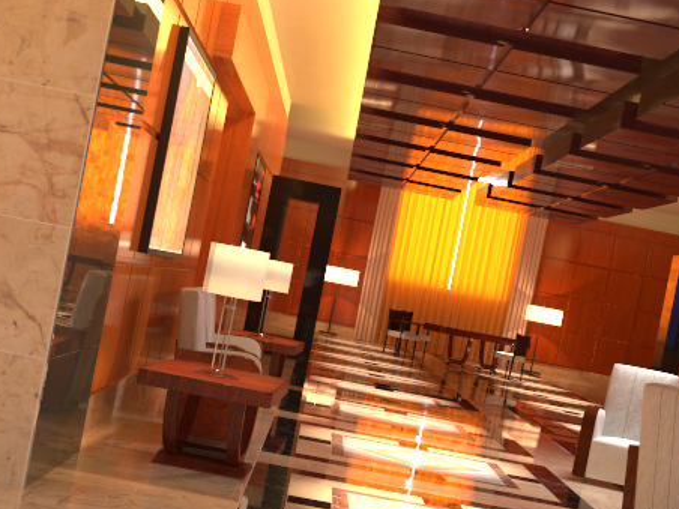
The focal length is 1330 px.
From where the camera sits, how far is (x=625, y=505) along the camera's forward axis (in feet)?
25.5

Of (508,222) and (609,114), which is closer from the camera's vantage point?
(609,114)

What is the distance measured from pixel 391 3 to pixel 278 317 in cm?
2076

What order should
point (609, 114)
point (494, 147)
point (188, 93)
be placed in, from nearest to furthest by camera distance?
1. point (188, 93)
2. point (609, 114)
3. point (494, 147)

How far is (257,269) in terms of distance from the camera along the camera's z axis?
7439mm

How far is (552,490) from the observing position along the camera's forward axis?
951 centimetres

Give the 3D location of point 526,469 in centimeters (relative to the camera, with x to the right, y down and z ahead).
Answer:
(150, 172, 1055)

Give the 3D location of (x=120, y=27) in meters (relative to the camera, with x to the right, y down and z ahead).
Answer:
(-1.01, -1.04, 6.26)

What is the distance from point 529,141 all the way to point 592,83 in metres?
5.01

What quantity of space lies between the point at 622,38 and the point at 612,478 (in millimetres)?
3374

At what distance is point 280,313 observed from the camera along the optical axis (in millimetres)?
30332

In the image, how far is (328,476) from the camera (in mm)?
8113

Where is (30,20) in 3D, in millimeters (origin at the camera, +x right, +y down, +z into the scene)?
(-1369, -1038, 6033)

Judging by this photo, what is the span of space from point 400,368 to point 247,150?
8405 millimetres

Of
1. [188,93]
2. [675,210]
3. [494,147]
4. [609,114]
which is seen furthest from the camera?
[675,210]

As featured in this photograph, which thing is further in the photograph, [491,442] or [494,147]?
[494,147]

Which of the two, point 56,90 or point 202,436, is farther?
point 202,436

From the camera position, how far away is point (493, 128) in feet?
50.8

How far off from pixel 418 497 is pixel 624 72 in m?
4.44

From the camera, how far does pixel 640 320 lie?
3035cm

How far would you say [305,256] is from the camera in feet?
99.5

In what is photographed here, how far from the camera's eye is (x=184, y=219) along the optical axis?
10.2 meters

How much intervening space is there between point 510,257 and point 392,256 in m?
2.67
